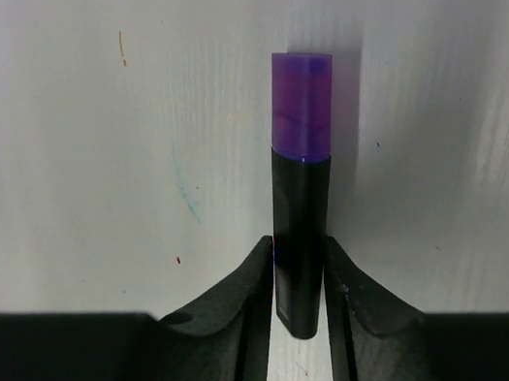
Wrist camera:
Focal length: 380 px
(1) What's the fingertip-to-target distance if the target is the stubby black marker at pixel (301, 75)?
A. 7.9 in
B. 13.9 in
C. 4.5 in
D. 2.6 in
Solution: D. 2.6 in
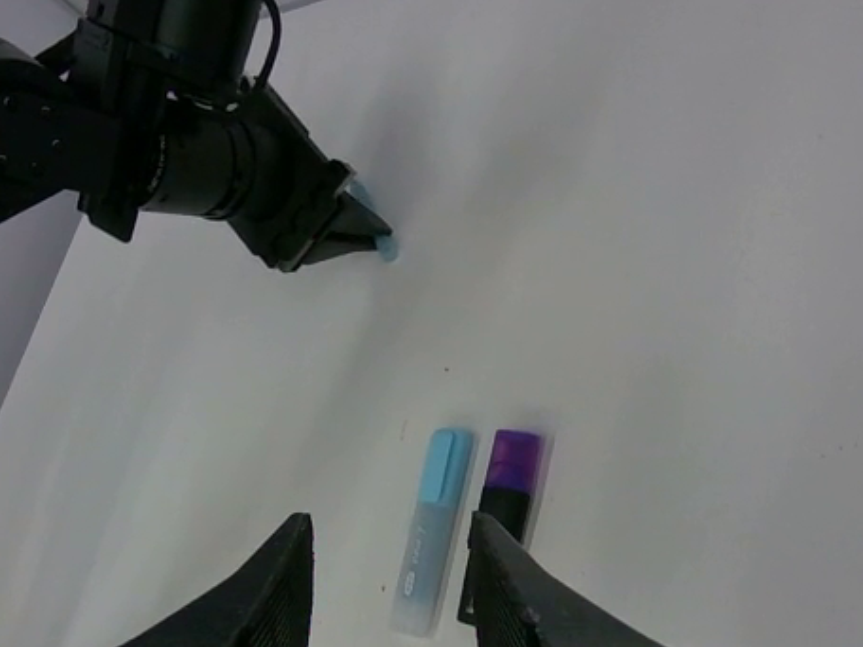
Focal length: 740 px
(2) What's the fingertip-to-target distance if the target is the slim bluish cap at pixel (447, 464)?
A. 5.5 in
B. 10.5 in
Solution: B. 10.5 in
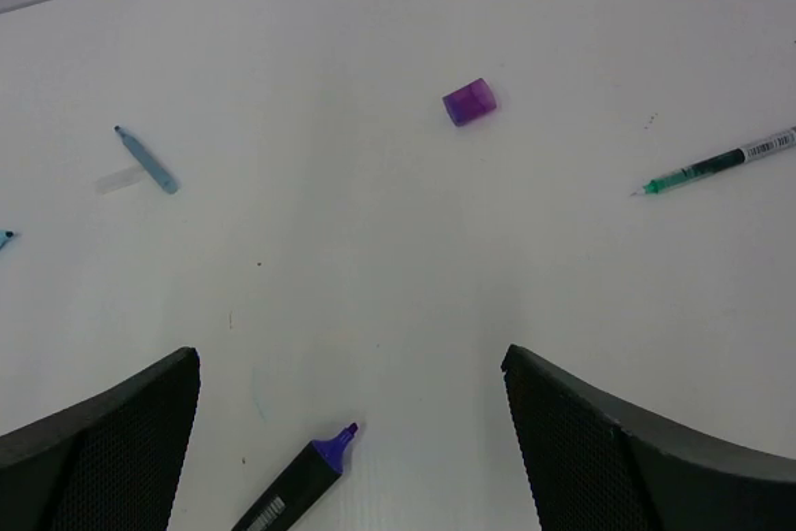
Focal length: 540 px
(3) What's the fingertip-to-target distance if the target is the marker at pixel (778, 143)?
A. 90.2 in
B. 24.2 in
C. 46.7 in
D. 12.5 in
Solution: D. 12.5 in
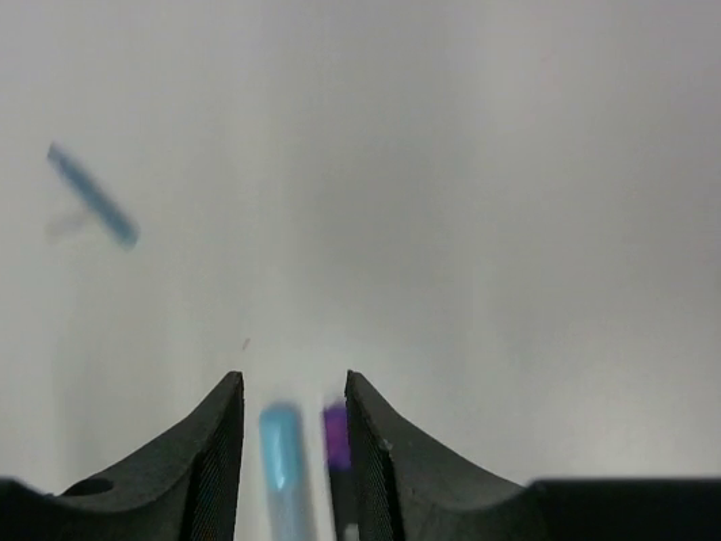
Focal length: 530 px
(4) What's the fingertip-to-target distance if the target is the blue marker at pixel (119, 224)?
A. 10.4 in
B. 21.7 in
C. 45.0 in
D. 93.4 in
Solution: A. 10.4 in
